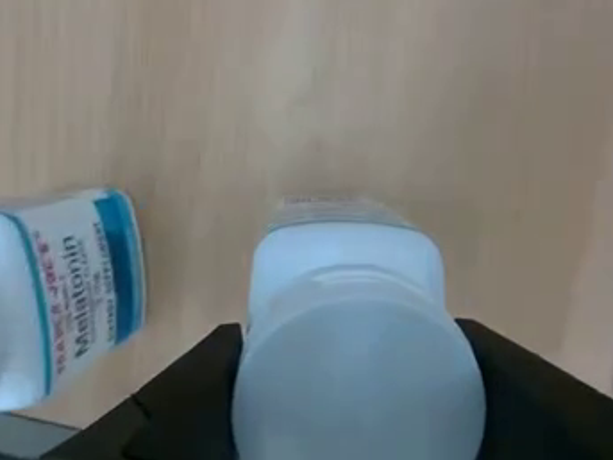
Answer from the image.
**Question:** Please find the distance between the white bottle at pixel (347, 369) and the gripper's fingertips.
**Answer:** Roughly 0.029 metres.

